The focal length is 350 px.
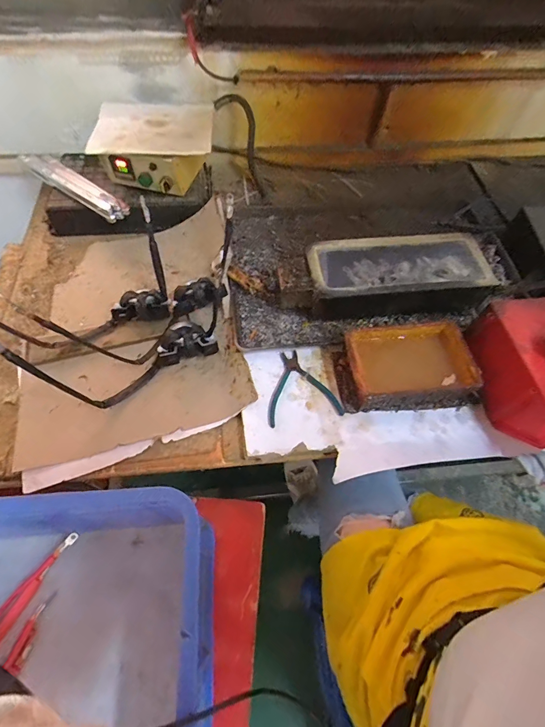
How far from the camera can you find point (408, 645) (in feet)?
1.306

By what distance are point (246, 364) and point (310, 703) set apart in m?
0.966

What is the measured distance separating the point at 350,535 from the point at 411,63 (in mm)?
1120

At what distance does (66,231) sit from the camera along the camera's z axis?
824mm

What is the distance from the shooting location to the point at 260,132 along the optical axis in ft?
3.126

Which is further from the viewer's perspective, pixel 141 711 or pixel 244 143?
pixel 244 143

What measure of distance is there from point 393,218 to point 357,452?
2.128 ft

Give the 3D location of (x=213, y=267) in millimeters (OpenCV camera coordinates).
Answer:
(-123, -199, 727)

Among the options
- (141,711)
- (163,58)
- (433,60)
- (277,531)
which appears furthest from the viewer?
(277,531)

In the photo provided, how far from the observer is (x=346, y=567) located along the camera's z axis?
0.529 m

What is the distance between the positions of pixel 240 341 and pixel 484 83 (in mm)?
1075

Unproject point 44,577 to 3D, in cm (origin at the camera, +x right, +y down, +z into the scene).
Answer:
(-33.7, 31.6, 51.9)

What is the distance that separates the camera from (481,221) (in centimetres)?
88.8

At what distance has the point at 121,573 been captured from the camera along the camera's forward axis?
20.76 inches

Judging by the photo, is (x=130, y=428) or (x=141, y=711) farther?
(x=130, y=428)

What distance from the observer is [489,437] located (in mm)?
595

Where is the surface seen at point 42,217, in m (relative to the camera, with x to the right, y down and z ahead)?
(-0.542, -0.343, 0.827)

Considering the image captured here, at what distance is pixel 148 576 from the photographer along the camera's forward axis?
0.534m

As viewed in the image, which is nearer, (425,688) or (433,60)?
(425,688)

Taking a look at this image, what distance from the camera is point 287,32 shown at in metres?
0.770

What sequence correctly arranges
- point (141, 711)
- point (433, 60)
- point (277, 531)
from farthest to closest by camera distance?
point (277, 531) → point (433, 60) → point (141, 711)

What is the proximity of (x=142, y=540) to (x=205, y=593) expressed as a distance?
126mm

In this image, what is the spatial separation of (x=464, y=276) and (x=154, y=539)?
72.5 centimetres
